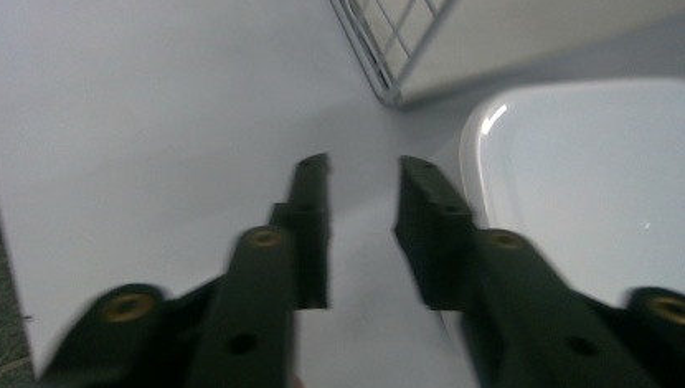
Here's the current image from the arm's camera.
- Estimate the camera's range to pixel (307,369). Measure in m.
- It's about 0.149 metres away.
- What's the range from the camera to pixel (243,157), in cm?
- Close to 16.6 centimetres.
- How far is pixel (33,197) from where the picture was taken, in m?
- 0.144 metres from the camera.
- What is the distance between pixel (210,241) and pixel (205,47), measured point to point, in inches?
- Looks like 3.8 inches.
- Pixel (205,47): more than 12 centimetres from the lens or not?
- Yes
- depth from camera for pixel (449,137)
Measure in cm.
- 19.0 centimetres, roughly.
